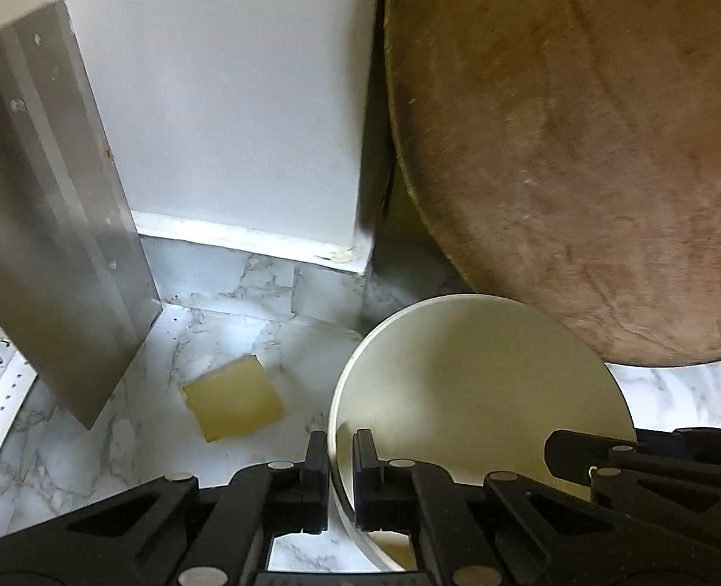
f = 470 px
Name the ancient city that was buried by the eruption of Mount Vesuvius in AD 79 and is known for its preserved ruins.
Pompeii
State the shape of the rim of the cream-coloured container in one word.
round
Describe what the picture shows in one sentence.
A black gripper is at the rim of a cream-coloured bowl on a marble-patterned surface, with a small yellow square, a metal panel and a large round brown wooden board nearby.
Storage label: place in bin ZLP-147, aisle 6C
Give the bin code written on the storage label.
ZLP-147
What's the range from the camera to the yellow square at (234, 404)? Reply in plain English.
About 9.3 in.
Distance of the spot at (34, 214) from the lens? Reply in plain English.
6.3 in or so.
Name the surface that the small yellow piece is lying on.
a marble-patterned surface
